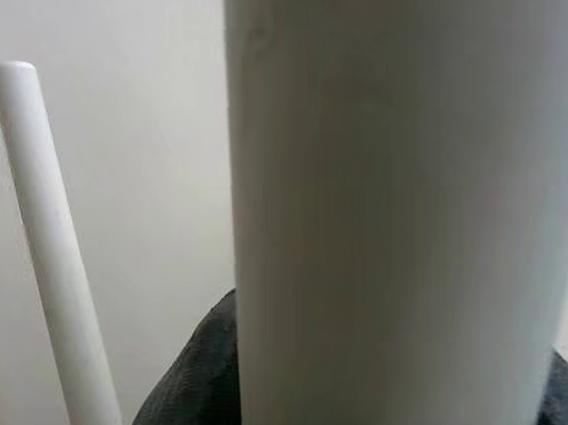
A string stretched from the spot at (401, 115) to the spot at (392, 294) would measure 20 millimetres.
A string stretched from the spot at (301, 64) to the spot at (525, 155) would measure 26 millimetres.
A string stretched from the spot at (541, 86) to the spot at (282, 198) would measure 31 millimetres.
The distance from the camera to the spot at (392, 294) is 57 millimetres.
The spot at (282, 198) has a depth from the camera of 61 millimetres.
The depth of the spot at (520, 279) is 57 millimetres.
